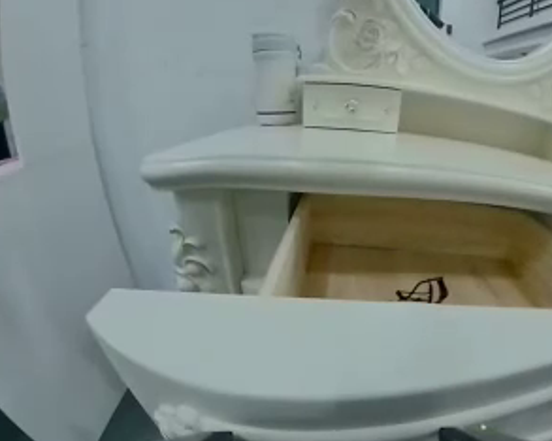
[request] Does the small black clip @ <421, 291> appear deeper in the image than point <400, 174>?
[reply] Yep.
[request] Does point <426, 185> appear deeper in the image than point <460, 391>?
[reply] Yep.
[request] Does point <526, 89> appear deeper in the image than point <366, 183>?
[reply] Yep.
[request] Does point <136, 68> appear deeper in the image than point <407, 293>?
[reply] Yep.
